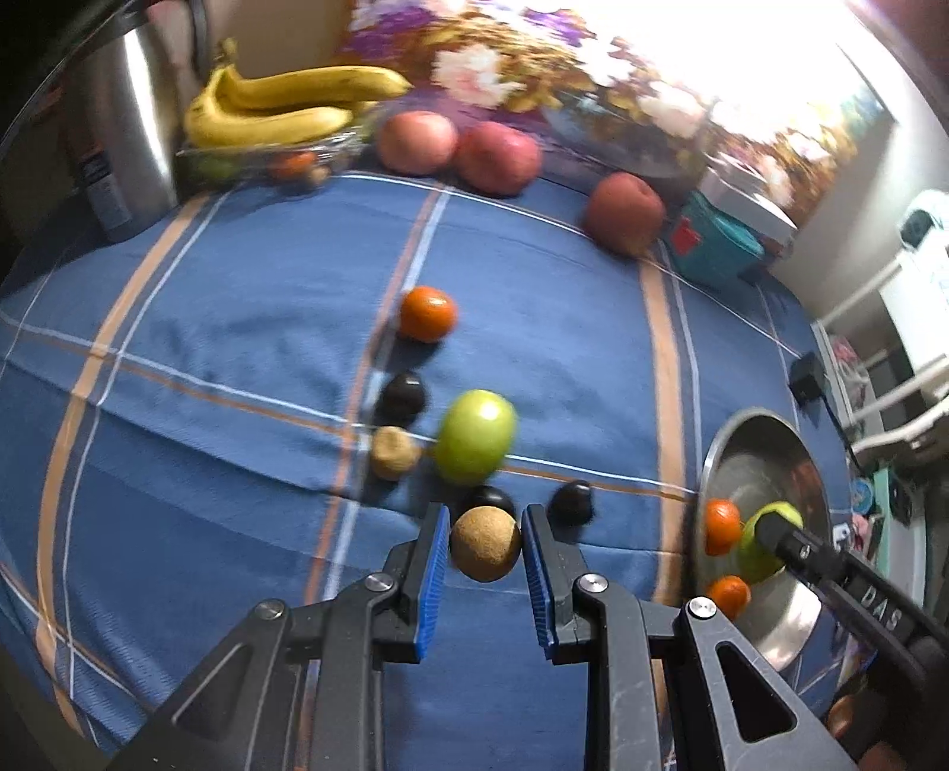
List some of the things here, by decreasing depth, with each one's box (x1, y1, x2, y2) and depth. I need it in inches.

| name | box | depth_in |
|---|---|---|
| teal container | [663, 192, 765, 290] | 11.3 |
| red apple | [584, 172, 665, 256] | 10.4 |
| red apple | [454, 122, 542, 196] | 10.1 |
| red apple | [376, 111, 458, 176] | 9.7 |
| clear plastic container | [177, 113, 377, 194] | 9.0 |
| black olive | [375, 370, 428, 428] | 7.5 |
| black olive | [547, 480, 594, 526] | 7.5 |
| black olive | [460, 485, 517, 519] | 7.0 |
| green apple | [433, 390, 517, 485] | 6.8 |

